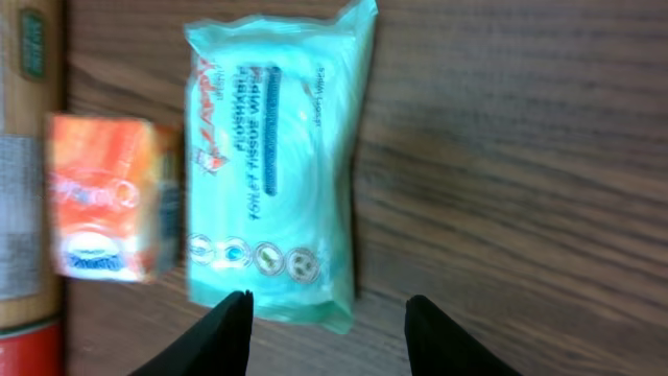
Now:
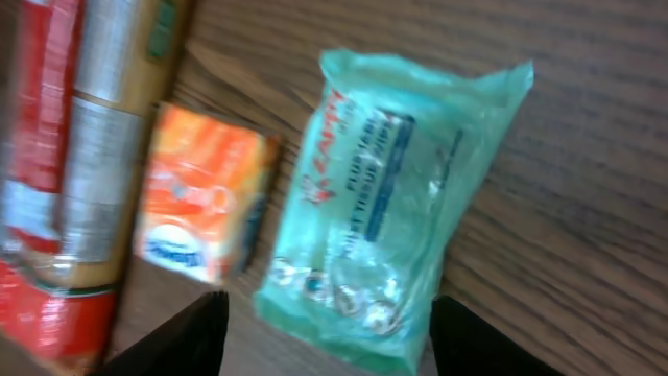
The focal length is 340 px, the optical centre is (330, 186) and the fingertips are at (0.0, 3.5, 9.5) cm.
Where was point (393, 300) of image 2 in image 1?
[307, 245]
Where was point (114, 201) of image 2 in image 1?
[28, 228]
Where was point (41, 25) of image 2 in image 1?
out of view
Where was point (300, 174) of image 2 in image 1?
[193, 149]
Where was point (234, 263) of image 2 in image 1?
[157, 256]
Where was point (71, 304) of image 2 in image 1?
[5, 345]
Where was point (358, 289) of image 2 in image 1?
[275, 245]
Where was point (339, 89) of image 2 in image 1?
[207, 58]
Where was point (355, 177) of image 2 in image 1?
[241, 137]
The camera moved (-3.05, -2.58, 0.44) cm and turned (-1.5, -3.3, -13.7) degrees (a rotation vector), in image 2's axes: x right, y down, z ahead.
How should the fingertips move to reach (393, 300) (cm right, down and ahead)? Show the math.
Same point in image 1: (307, 245)
Lens distortion: small
With the camera's turn undone = (307, 245) rotated by (1.5, 3.3, 13.7) degrees = (314, 231)
Parallax in x = 314 - 393 = -79 px
Pixels from centre = 314 - 330 = -16 px
Depth = (focal length · move right - pixels from centre · move ahead) / parallax = (340 · (-3.05) - (-16) · 0.44) / (-79) = (-1037 - (-7.04)) / (-79) = -1029.96 / (-79) = 13.0 cm
Right of the camera = (x - centre x) · depth / focal length = (393 - 330) · 13.0 / 340 = 2.4 cm
Down from the camera = (y - centre y) · depth / focal length = (300 - 186) · 13.0 / 340 = 4.4 cm
From the fingertips = (right, down, depth) - fingertips = (2.4, 4.4, 13.0) - (0.0, 3.5, 9.5) = (2.4, 0.9, 3.5) cm
If I closed now, would that point be between the fingertips? no
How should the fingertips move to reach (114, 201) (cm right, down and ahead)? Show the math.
Same point in image 1: (28, 228)
Lens distortion: small
With the camera's turn undone = (28, 228) rotated by (1.5, 3.3, 13.7) degrees = (61, 150)
Parallax in x = 61 - 114 = -53 px
Pixels from centre = 61 - 330 = -269 px
Depth = (focal length · move right - pixels from centre · move ahead) / parallax = (340 · (-3.05) - (-269) · 0.44) / (-53) = (-1037 - (-118.36)) / (-53) = -918.64 / (-53) = 17.3 cm
Right of the camera ≈ -11.1 cm
Down from the camera ≈ 0.7 cm
From the fingertips = (right, down, depth) - fingertips = (-11.1, 0.7, 17.3) - (0.0, 3.5, 9.5) = (-11.1, -2.8, 7.8) cm
If I closed now, would that point be between the fingertips? no
